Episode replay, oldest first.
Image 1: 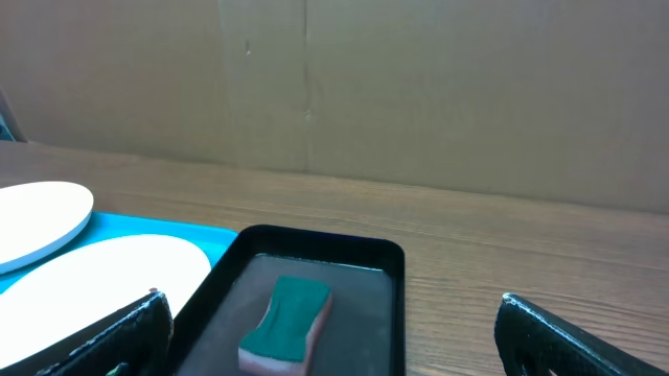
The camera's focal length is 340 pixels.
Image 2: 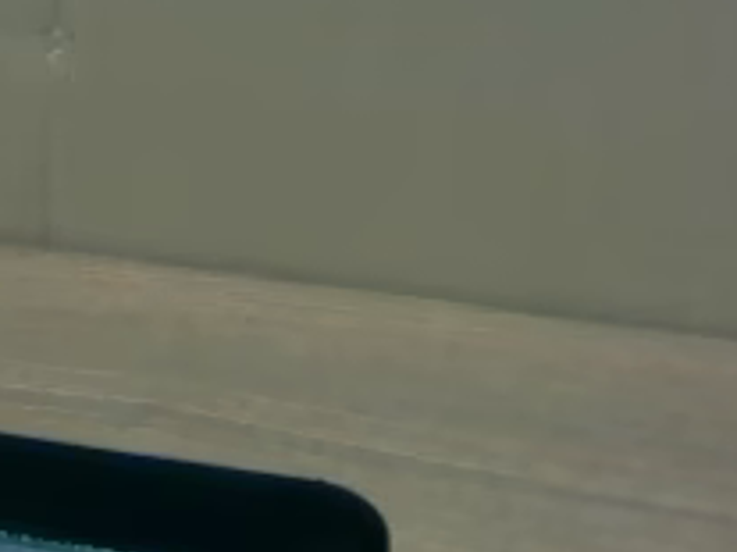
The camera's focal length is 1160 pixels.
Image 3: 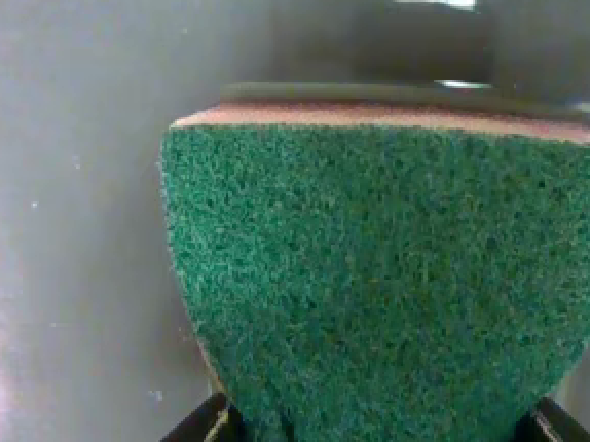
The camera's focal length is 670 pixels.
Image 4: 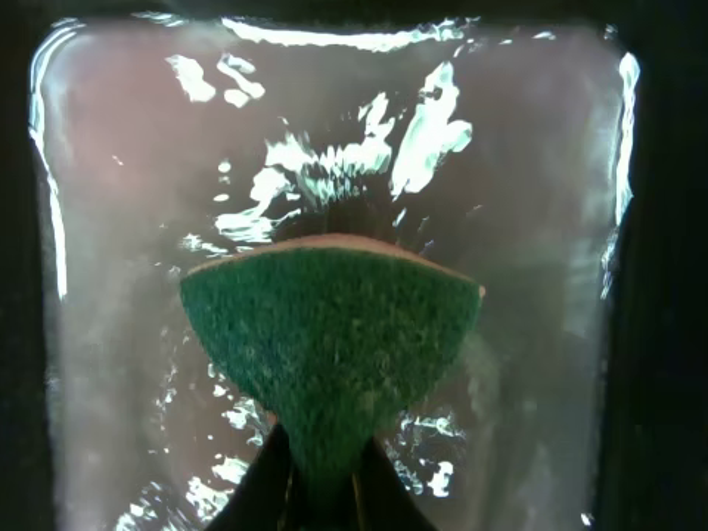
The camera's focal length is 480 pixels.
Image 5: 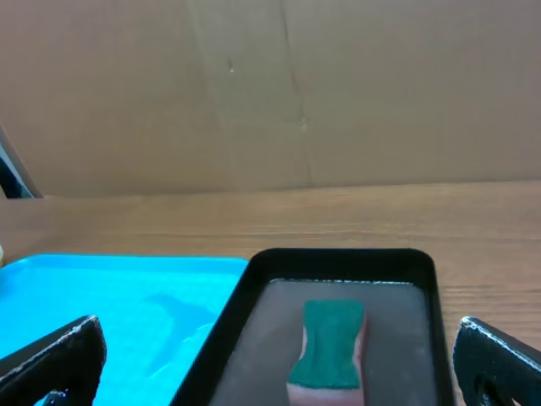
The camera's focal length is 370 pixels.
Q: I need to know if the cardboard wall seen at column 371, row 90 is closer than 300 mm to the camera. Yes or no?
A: No
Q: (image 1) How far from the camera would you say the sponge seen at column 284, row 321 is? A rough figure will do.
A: Measured from the camera, the sponge seen at column 284, row 321 is 288 mm away.
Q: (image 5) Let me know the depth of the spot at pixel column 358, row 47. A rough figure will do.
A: The range from the camera to the spot at pixel column 358, row 47 is 516 mm.
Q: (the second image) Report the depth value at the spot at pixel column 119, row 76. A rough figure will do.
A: Along the camera's viewing axis, the spot at pixel column 119, row 76 is 588 mm out.
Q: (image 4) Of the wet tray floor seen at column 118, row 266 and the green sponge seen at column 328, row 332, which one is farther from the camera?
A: Between the green sponge seen at column 328, row 332 and the wet tray floor seen at column 118, row 266, the more distant from the lens is the wet tray floor.
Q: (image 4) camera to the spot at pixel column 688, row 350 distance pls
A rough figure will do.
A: Along the camera's viewing axis, the spot at pixel column 688, row 350 is 126 mm out.
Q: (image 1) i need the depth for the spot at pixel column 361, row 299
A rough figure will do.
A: The spot at pixel column 361, row 299 lies at roughly 350 mm from the camera.
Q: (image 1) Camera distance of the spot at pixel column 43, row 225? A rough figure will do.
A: The spot at pixel column 43, row 225 appears at a camera distance of 451 mm.
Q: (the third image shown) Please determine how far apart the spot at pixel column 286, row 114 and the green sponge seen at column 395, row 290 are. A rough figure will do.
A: The straight-line distance between the spot at pixel column 286, row 114 and the green sponge seen at column 395, row 290 is 25 mm.
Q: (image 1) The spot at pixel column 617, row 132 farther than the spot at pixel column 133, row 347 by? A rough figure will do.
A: The spot at pixel column 617, row 132 sits deeper in the scene than the spot at pixel column 133, row 347, by 420 mm.
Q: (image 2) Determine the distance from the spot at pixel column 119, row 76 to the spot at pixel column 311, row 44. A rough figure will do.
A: Taking depth into account, the spot at pixel column 119, row 76 and the spot at pixel column 311, row 44 are 99 mm apart.
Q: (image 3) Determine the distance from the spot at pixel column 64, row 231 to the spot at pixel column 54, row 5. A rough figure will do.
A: A string stretched from the spot at pixel column 64, row 231 to the spot at pixel column 54, row 5 would measure 35 mm.
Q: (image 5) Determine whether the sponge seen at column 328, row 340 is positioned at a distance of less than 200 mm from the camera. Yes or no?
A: No
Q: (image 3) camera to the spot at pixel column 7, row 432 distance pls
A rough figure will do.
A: From the lens, the spot at pixel column 7, row 432 is about 120 mm away.
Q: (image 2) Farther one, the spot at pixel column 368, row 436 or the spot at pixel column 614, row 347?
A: Between the spot at pixel column 614, row 347 and the spot at pixel column 368, row 436, the one that lies farther from the camera is the spot at pixel column 614, row 347.
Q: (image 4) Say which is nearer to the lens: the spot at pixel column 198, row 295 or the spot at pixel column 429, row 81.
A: For the spot at pixel column 198, row 295 versus the spot at pixel column 429, row 81, closer to the camera is the spot at pixel column 198, row 295.
